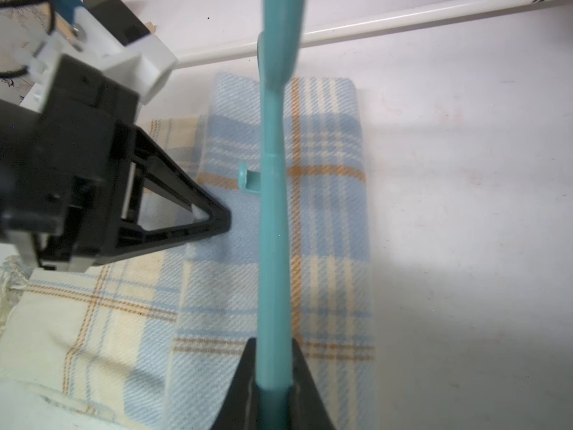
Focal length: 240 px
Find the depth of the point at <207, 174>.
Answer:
16.6 centimetres
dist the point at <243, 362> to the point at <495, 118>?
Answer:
23.0 centimetres
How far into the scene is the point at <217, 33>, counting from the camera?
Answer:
32.7 centimetres
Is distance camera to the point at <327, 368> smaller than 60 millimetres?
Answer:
nope
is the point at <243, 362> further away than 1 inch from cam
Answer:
yep
